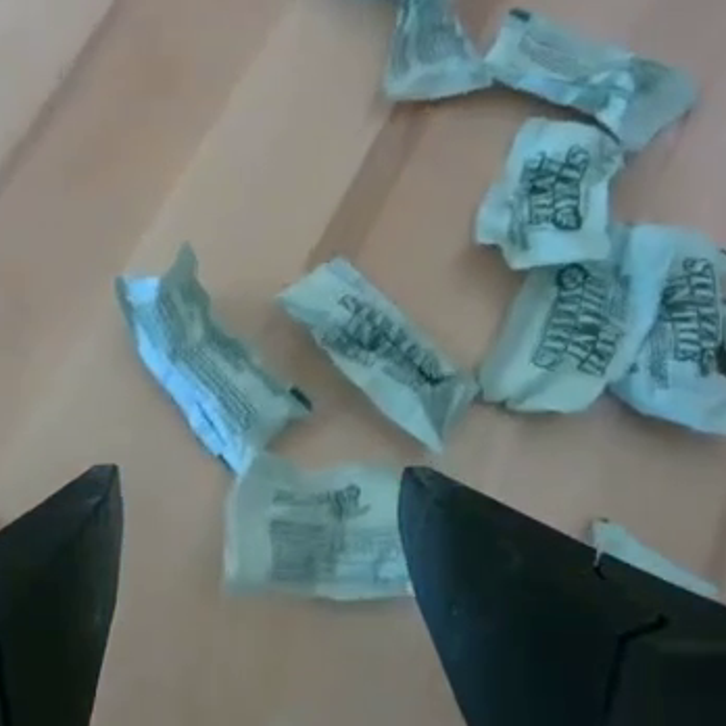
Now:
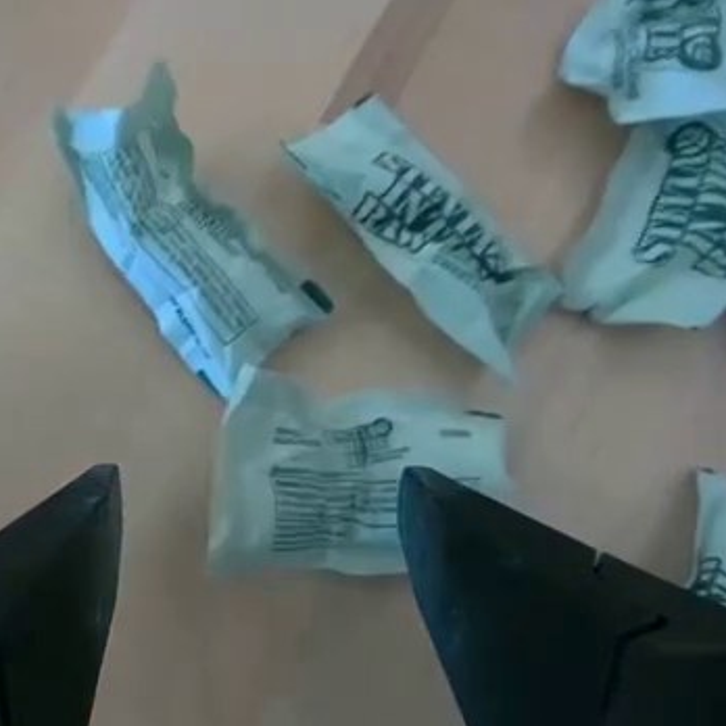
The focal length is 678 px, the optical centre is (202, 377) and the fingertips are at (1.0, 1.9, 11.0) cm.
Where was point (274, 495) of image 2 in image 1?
[273, 541]
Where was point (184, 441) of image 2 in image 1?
[207, 504]
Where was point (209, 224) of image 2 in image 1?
[222, 350]
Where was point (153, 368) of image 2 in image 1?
[184, 452]
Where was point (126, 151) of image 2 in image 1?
[163, 303]
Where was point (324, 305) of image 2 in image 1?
[306, 404]
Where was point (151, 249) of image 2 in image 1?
[182, 369]
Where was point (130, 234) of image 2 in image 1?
[167, 359]
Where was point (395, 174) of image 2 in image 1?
[353, 311]
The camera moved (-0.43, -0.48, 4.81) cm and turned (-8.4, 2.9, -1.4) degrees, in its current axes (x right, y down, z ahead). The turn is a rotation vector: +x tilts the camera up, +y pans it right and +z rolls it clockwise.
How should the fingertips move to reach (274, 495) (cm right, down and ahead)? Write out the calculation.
In image 1: (273, 541)
Lens distortion: small
With the camera's turn undone = (273, 541) rotated by (8.4, -2.9, 1.4) degrees = (234, 439)
Shift in y = 439 - 495 = -56 px
Pixels from centre = 439 - 377 = 62 px
Depth = (focal length * move down - pixels from centre * move ahead) / shift = (678 * (-0.48) - 62 * 4.81) / (-56) = (-325.44 - 298.22) / (-56) = -623.66 / (-56) = 11.1 cm
Right of the camera = (x - centre x) * depth / focal length = (274 - 202) * 11.1 / 678 = 1.2 cm
Down from the camera = (y - centre y) * depth / focal length = (495 - 377) * 11.1 / 678 = 1.9 cm
Offset = (right, down, depth) - fingertips = (1.2, 1.9, 11.1) - (1.0, 1.9, 11.0) = (0.2, 0.0, 0.1) cm
Between the fingers? yes
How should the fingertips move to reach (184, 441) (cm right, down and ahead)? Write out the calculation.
In image 1: (207, 504)
Lens distortion: small
With the camera's turn undone = (207, 504) rotated by (8.4, -2.9, 1.4) degrees = (171, 403)
Shift in y = 403 - 441 = -38 px
Pixels from centre = 403 - 377 = 26 px
Depth = (focal length * move down - pixels from centre * move ahead) / shift = (678 * (-0.48) - 26 * 4.81) / (-38) = (-325.44 - 125.06) / (-38) = -450.5 / (-38) = 11.9 cm
Right of the camera = (x - centre x) * depth / focal length = (184 - 202) * 11.9 / 678 = -0.3 cm
Down from the camera = (y - centre y) * depth / focal length = (441 - 377) * 11.9 / 678 = 1.1 cm
Offset = (right, down, depth) - fingertips = (-0.3, 1.1, 11.9) - (1.0, 1.9, 11.0) = (-1.3, -0.8, 0.9) cm
Between the fingers? maybe
